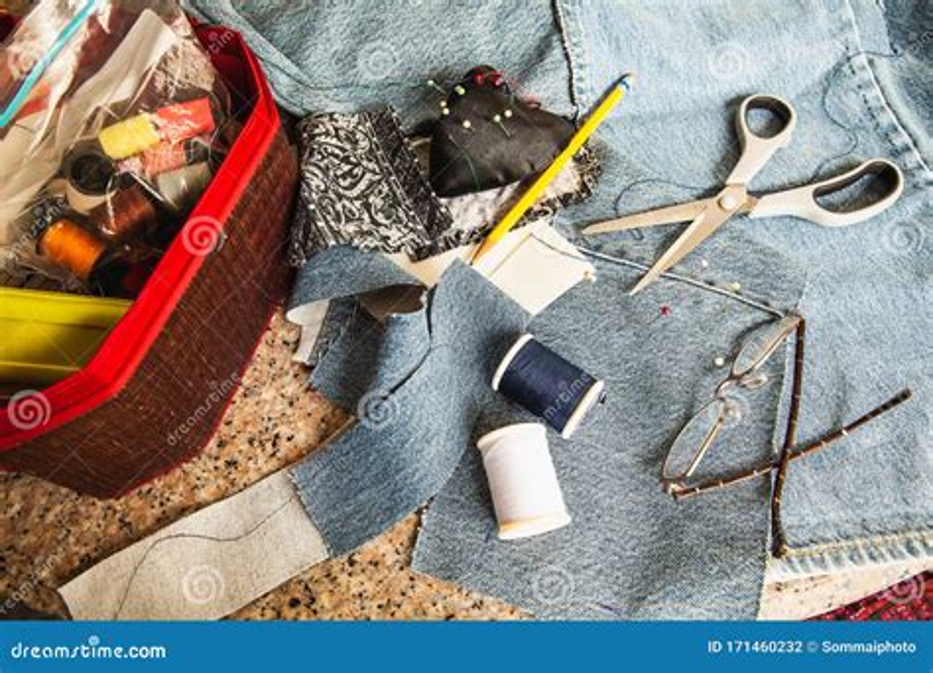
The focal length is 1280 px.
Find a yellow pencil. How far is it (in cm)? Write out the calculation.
Location: (556, 168)
Endpoints: (473, 262), (632, 75)
Span in the image = √((632 - 473)² + (262 - 75)²) = 245 px
Physical span ≈ 15.4 cm
Distance = focal length × physical span / span in the image = 1280 × 15.4 / 245 = 80.5 cm
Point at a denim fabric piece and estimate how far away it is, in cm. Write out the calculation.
Location: (410, 412)
Endpoints: (327, 546), (493, 286)
Span in the image = √((493 - 327)² + (546 - 286)²) = 308 px
Physical span ≈ 17.6 cm
Distance = focal length × physical span / span in the image = 1280 × 17.6 / 308 = 73.1 cm
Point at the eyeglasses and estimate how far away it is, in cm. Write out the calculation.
Location: (733, 416)
Endpoints: (680, 498), (804, 321)
Span in the image = √((804 - 680)² + (498 - 321)²) = 216 px
Physical span ≈ 12.8 cm
Distance = focal length × physical span / span in the image = 1280 × 12.8 / 216 = 75.9 cm
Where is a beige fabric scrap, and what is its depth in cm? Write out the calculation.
Location: (205, 559)
Endpoints: (69, 609), (311, 522)
Span in the image = √((311 - 69)² + (609 - 522)²) = 257 px
Physical span ≈ 14.4 cm
Distance = focal length × physical span / span in the image = 1280 × 14.4 / 257 = 71.7 cm
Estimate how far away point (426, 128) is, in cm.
83.0
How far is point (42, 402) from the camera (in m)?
0.630
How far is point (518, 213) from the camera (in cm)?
80.2
